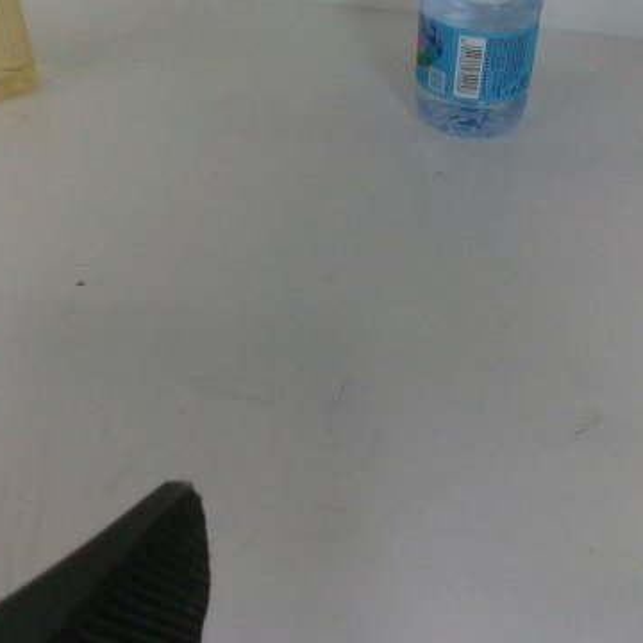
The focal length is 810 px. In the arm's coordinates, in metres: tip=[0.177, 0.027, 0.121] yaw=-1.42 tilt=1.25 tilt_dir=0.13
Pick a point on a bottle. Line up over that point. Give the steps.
Bottle: pixel (477, 33)
Going straight down, the gripper lands: below the picture
Offset right in the picture ~ 0.033 m
Offset up in the picture ~ 0.360 m
Picture right, in the arm's axes = (cos(yaw), sin(yaw)) = (cos(-1.42), sin(-1.42)) = (0.150, -0.989)
Picture up, in the arm's axes = (-sin(yaw), cos(yaw)) = (0.989, 0.150)
Move = offset right * picture right + offset up * picture up = 0.033 * (0.150, -0.989) + 0.360 * (0.989, 0.150) = (0.361, 0.021) m
Goal = tip + move = (0.177, 0.027) + (0.361, 0.021) = (0.538, 0.048) m
Distance to move = sqrt(0.361**2 + 0.021**2) = 0.362 m
Lined up before moving (within 0.02 m)? 0.362 >= 0.02, so no
